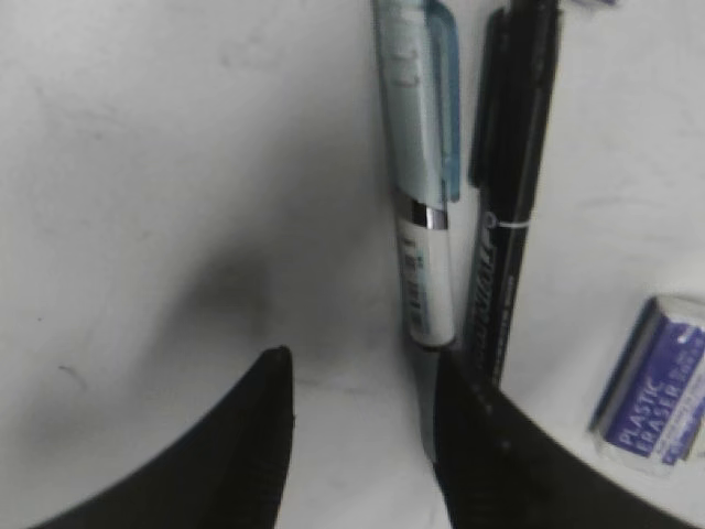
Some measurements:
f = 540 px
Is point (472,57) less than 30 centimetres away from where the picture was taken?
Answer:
Yes
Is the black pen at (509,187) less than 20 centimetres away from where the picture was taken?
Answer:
Yes
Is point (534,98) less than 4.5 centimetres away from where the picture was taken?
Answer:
No
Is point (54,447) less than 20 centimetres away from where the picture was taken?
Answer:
Yes
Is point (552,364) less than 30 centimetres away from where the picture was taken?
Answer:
Yes
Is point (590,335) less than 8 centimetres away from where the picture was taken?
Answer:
No
